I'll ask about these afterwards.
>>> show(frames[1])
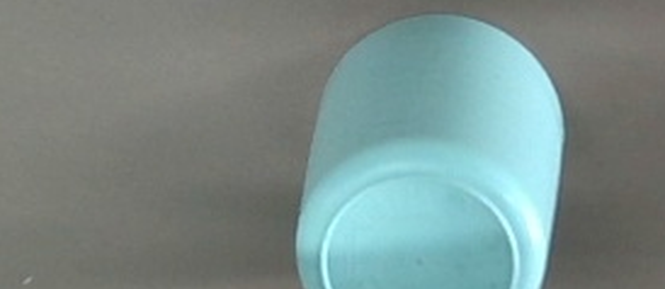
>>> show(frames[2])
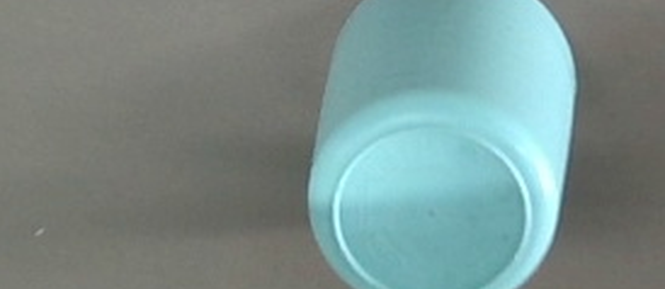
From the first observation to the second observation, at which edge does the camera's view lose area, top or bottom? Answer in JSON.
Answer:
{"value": "top"}
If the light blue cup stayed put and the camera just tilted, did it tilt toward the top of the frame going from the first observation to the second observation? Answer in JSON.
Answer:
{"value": "no"}
